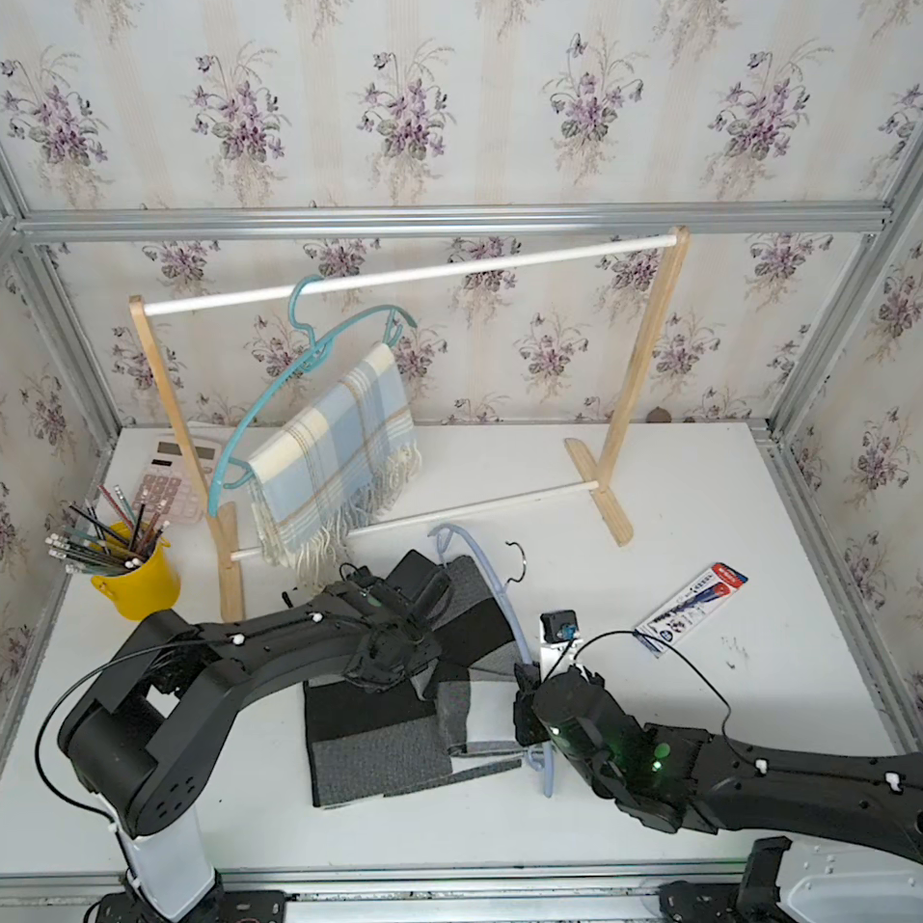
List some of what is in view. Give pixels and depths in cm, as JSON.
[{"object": "blue cream plaid scarf", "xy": [342, 470], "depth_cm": 91.5}]
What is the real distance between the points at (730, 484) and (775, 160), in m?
0.484
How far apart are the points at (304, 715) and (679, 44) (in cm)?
93.2
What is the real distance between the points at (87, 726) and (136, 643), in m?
0.063
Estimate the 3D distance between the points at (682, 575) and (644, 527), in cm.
9.6
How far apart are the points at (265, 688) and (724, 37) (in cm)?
88.1
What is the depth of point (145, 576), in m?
0.922
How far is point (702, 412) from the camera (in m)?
1.270
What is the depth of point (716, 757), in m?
0.588
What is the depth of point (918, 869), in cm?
51.8
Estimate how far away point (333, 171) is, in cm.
94.6
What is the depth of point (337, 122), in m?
0.900
